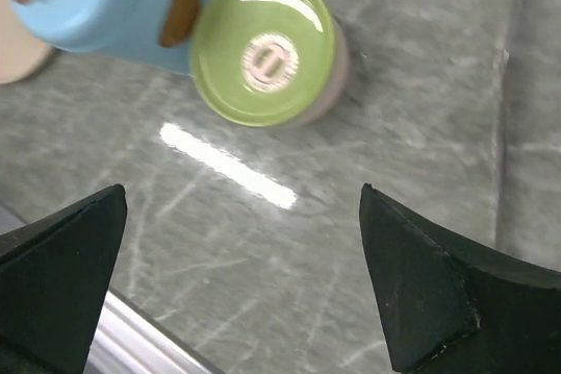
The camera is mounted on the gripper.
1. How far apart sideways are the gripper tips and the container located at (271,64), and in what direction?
1.7cm right
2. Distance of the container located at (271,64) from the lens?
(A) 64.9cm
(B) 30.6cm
B
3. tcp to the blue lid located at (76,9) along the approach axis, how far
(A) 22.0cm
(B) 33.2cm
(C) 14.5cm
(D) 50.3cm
C
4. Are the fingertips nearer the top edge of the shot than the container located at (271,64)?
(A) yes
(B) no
B
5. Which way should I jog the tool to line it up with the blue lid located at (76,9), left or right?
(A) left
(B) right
A
